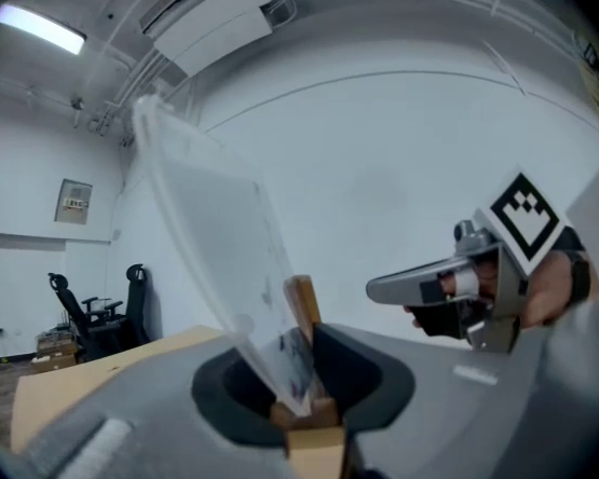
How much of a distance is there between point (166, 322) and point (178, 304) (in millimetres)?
285

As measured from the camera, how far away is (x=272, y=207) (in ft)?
2.497

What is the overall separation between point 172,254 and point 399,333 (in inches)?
56.29

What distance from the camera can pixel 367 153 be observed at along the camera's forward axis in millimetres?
648

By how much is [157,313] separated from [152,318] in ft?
0.441

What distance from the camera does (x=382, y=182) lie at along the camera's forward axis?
0.620 m

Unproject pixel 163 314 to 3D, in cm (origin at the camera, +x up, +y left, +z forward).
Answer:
(-60.6, 110.1, 100.0)

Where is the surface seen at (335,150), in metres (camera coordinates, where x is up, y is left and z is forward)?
(0.410, -0.166, 0.695)

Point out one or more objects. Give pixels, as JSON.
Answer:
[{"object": "clear sheet", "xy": [210, 214]}]

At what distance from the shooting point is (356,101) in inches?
26.90

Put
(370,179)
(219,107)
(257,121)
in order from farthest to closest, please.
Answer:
(219,107), (257,121), (370,179)

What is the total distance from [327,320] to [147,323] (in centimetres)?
171.3

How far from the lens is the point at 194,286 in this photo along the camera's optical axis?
2.916 feet

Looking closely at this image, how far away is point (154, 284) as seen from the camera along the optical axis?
106.2 centimetres

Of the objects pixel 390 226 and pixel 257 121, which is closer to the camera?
pixel 390 226

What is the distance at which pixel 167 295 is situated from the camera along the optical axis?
98.8cm

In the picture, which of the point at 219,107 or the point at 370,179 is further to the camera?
the point at 219,107

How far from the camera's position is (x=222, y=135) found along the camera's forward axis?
949 millimetres
